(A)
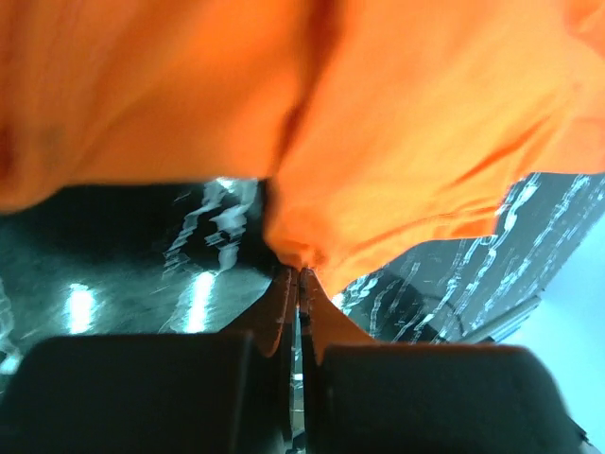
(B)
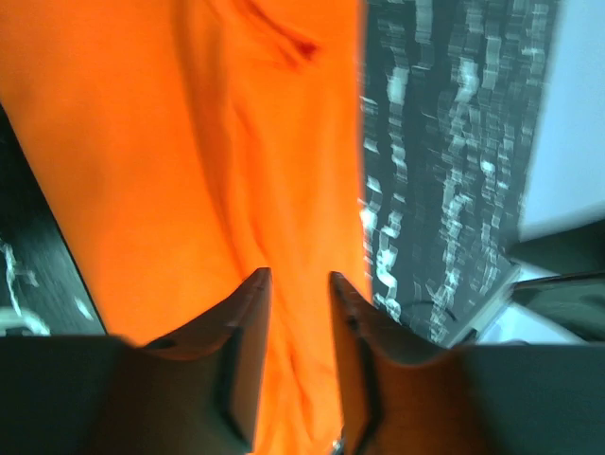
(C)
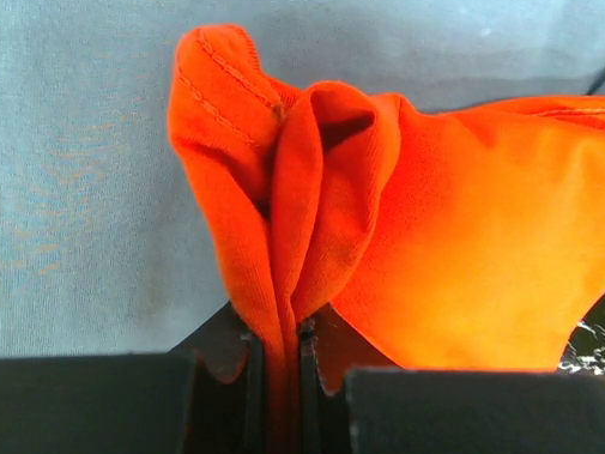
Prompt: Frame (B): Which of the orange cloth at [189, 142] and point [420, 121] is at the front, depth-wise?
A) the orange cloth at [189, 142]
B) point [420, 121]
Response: A)

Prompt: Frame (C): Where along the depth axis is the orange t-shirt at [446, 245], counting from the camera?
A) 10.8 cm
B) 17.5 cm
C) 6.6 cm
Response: B)

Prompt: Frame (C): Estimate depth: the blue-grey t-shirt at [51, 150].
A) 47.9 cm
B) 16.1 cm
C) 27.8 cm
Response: B)

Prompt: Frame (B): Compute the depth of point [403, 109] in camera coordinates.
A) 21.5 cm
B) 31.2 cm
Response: B)

